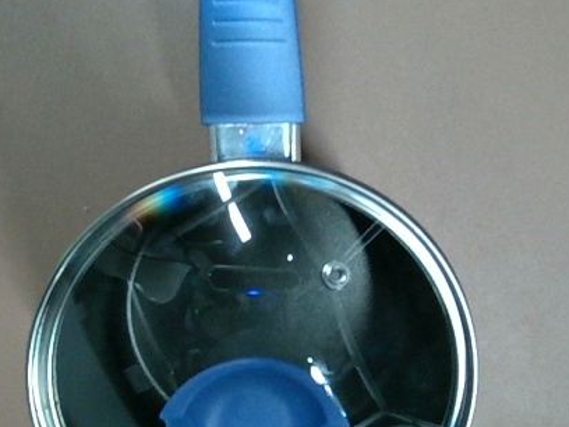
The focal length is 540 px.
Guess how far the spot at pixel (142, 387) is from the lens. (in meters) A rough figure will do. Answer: ~0.24 m
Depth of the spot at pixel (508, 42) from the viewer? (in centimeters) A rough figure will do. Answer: ~27 cm
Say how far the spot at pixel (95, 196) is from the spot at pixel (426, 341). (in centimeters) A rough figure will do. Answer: ~17 cm
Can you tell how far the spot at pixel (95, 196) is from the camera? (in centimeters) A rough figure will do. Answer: ~28 cm
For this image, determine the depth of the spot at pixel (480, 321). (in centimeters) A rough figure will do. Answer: ~29 cm
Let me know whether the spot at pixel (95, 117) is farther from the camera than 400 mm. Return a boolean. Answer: false
